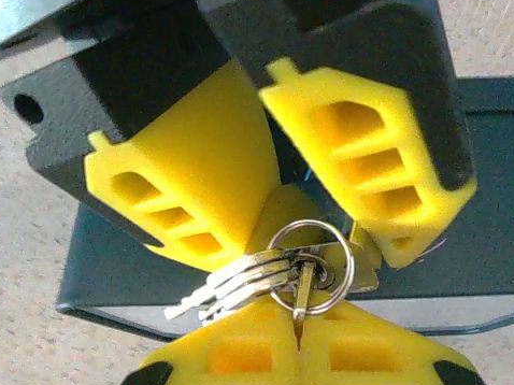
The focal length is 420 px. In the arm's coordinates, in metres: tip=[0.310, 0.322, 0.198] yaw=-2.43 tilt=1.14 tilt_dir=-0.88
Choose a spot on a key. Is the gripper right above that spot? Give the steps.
Key: pixel (300, 301)
Going straight down, the gripper lands at: (301, 316)
Gap right in the image ~ -0.001 m
Gap up in the image ~ -0.002 m
Image right, in the arm's axes = (cos(yaw), sin(yaw)) = (cos(-2.43), sin(-2.43)) = (-0.757, -0.653)
Image up, in the arm's axes = (-sin(yaw), cos(yaw)) = (0.653, -0.757)
Move = gap right * image right + gap up * image up = -0.001 * (-0.757, -0.653) + (-0.002) * (0.653, -0.757) = (-0.001, 0.002) m
Target = tip + move = (0.310, 0.322) + (-0.001, 0.002) = (0.309, 0.324) m
Length of the move = sqrt((-0.001)**2 + 0.002**2) = 0.002 m
Lined up (within 0.02 m)? 0.002 < 0.02, so yes
